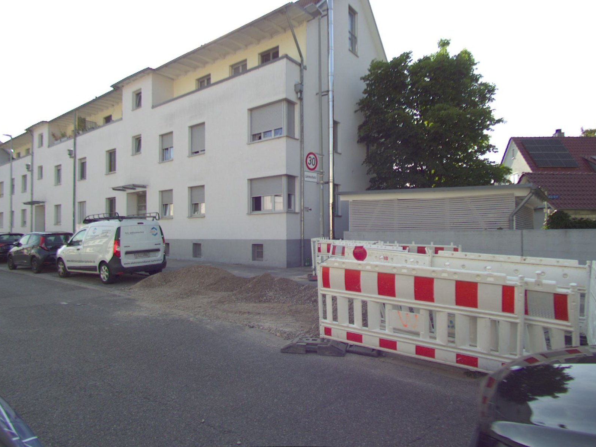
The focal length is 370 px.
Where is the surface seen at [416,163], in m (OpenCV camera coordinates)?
(5.31, -2.62, 16.74)

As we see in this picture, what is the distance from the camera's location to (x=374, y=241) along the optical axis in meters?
11.0

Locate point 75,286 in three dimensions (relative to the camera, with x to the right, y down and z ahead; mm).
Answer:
(-6111, 1676, 10135)

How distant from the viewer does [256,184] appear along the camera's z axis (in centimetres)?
1455

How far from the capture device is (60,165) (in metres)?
25.6

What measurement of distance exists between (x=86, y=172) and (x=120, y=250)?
16092 mm

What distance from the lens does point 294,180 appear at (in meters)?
14.1

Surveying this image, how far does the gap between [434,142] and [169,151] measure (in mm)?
12225

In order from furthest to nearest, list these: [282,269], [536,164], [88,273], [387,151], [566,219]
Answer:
[536,164] > [566,219] > [387,151] > [282,269] > [88,273]

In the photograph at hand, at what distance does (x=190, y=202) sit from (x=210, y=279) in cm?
831

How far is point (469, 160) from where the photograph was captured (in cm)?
1509

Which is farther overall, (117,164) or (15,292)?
(117,164)

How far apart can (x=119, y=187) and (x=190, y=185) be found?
229 inches

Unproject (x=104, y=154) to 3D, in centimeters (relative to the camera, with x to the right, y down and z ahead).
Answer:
(-1144, -397, 2184)

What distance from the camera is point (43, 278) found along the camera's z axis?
12027mm

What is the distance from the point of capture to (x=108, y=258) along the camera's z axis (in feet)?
33.2

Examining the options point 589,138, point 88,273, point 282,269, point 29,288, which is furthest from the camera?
point 589,138

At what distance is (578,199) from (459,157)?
874 cm

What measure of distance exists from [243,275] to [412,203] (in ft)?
17.9

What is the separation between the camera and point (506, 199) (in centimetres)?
1075

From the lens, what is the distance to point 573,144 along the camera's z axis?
29.8m

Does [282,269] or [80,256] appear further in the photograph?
[282,269]
